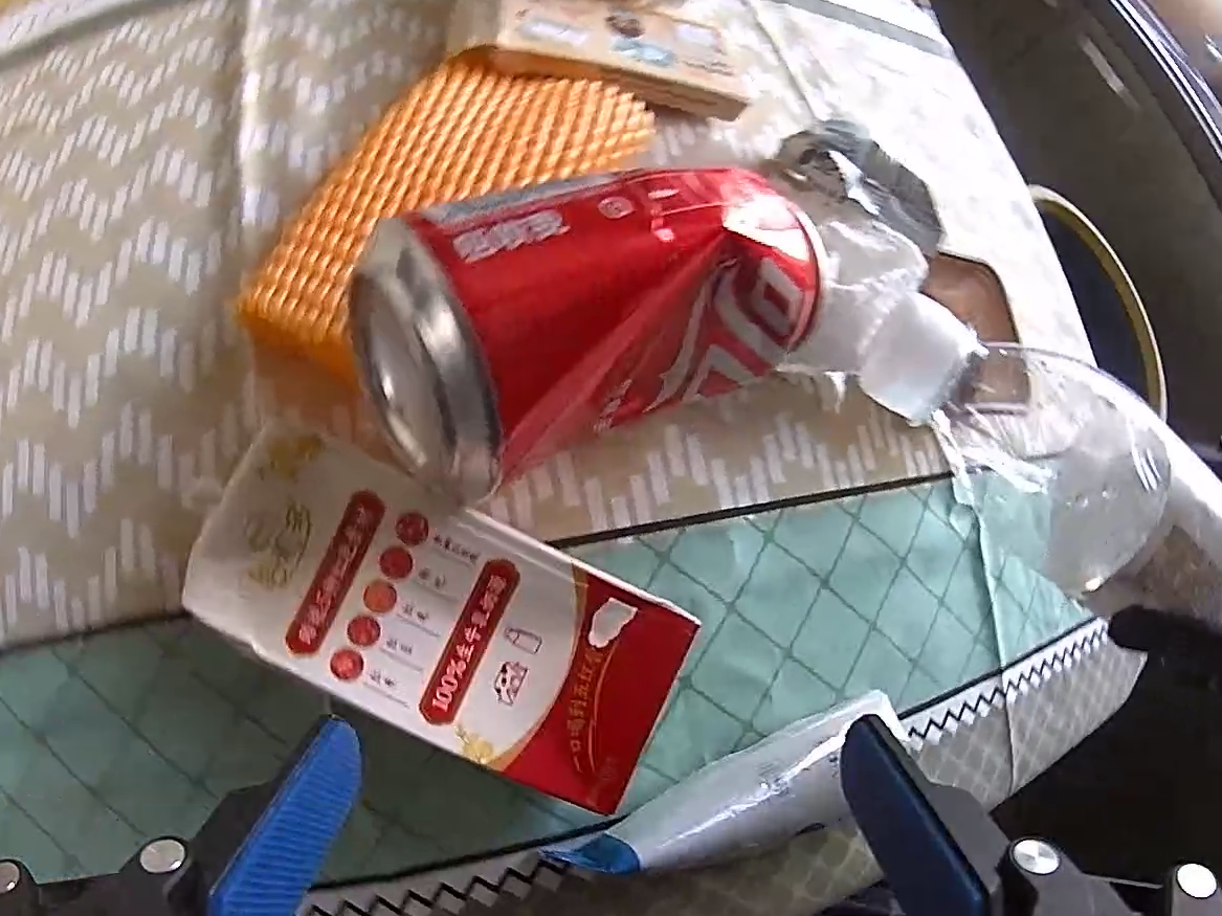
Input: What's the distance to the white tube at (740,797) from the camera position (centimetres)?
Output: 16.3
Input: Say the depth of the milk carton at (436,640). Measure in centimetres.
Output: 14.0
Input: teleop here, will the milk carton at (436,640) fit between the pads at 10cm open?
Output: Yes
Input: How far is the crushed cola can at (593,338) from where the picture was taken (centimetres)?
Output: 11.5
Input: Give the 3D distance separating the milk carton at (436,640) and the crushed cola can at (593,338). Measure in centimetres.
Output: 7.3
